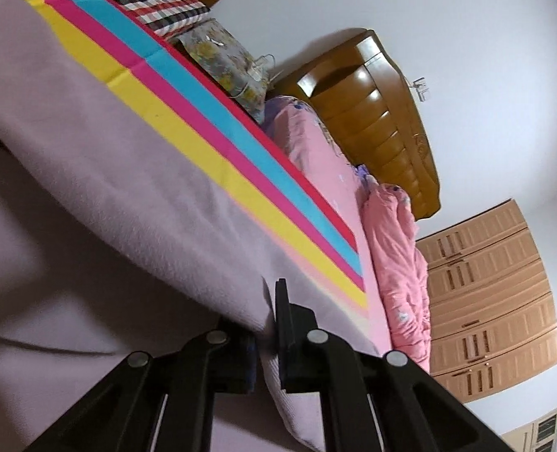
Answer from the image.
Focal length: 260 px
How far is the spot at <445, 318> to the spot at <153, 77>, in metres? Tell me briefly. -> The distance from the spot at <445, 318> to the spot at <153, 77> is 2.808 m.
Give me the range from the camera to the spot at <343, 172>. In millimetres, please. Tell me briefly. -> Seen from the camera, the spot at <343, 172> lies at a depth of 1285 mm.
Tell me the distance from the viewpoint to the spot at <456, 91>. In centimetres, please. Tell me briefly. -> In camera coordinates, the spot at <456, 91> has a depth of 127.8 cm.
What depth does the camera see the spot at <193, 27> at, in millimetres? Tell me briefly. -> The camera sees the spot at <193, 27> at a depth of 822 mm.
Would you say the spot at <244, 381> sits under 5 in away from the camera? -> Yes.
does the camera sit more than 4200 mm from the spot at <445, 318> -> No.
